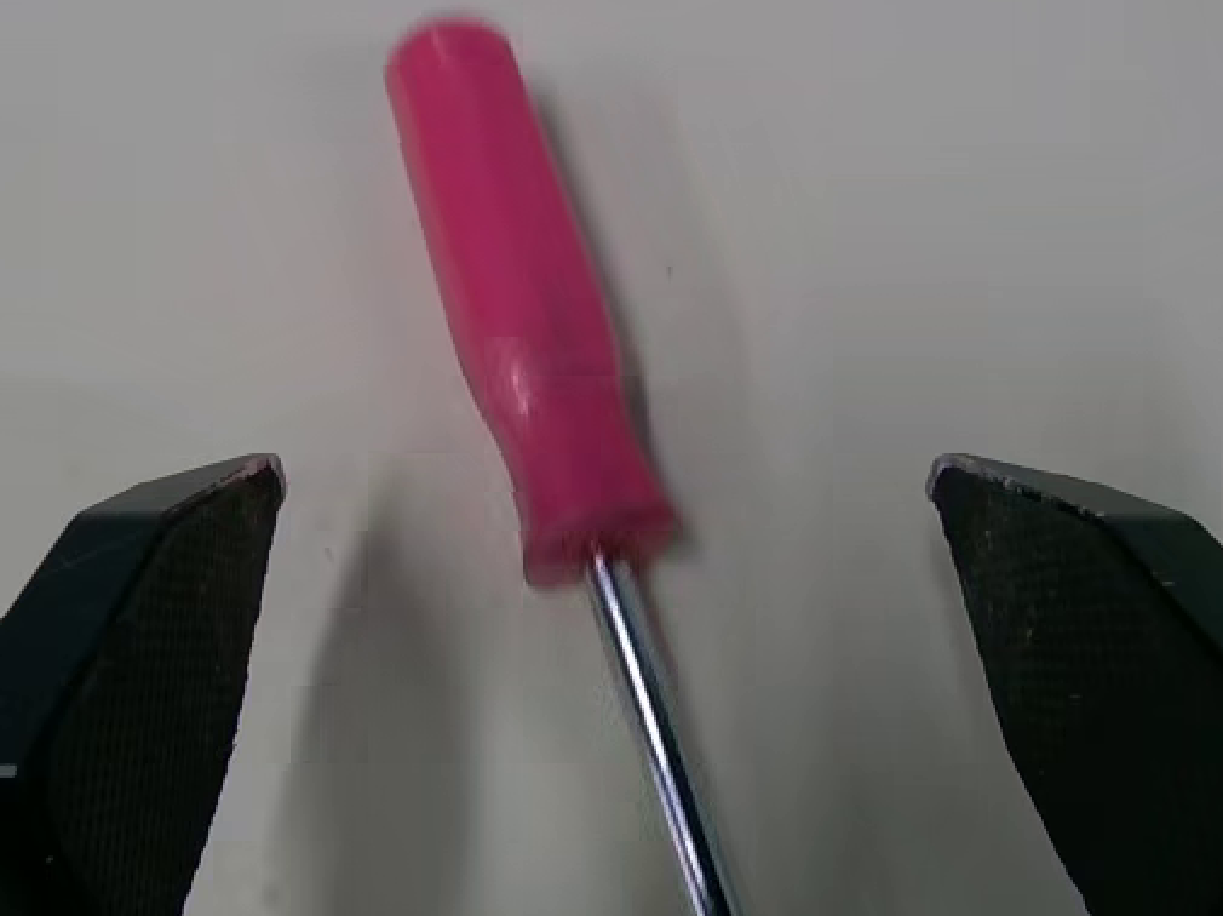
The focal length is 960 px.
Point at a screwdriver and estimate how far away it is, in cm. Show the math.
Pixel: (526, 306)
Opposite edges: (520, 528), (657, 486)
Size in the image = √((657 - 520)² + (528 - 486)²) = 143 px
Actual size ≈ 1.7 cm
Depth = focal length × actual size / size in the image = 960 × 1.7 / 143 = 11.4 cm
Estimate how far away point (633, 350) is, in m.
0.131
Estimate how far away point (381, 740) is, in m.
0.107
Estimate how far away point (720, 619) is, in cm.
11.3
